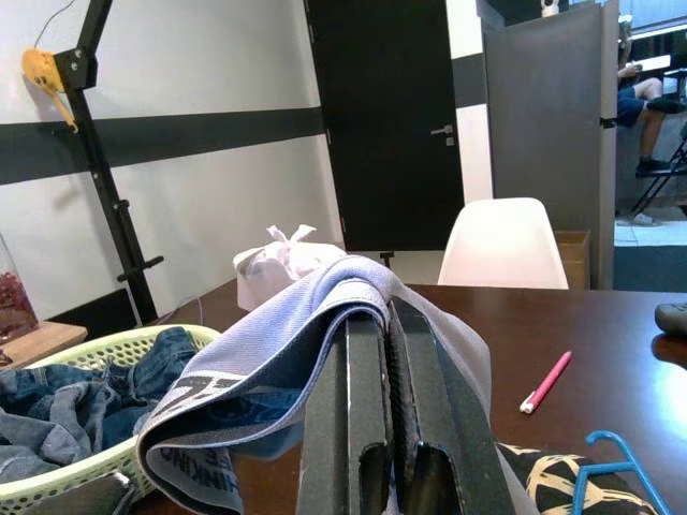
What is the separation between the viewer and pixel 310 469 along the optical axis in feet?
0.203

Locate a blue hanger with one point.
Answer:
(631, 465)

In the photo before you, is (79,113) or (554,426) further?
(79,113)

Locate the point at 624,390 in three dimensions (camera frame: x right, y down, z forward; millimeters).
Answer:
(305, 159, 468)

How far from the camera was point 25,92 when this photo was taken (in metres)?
1.391

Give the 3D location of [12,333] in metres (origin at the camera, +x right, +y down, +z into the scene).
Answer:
(-0.651, 0.173, 0.837)

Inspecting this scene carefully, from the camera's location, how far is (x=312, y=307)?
4.70 inches

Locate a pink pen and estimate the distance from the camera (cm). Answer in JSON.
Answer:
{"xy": [544, 383], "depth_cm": 49.4}

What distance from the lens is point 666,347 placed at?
0.527 metres

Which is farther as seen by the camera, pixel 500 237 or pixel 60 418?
pixel 500 237

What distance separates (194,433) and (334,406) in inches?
2.43

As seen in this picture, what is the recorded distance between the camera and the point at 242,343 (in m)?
0.136

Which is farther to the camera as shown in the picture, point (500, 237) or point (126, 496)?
point (500, 237)

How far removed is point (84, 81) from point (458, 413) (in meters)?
1.687

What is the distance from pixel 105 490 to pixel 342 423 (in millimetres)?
93

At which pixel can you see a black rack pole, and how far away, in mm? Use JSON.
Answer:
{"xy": [106, 182], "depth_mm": 1515}

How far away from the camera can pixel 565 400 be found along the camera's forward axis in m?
0.468

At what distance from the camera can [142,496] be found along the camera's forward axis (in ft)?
1.395

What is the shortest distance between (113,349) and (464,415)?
0.661m

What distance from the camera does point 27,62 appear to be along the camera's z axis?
1382mm
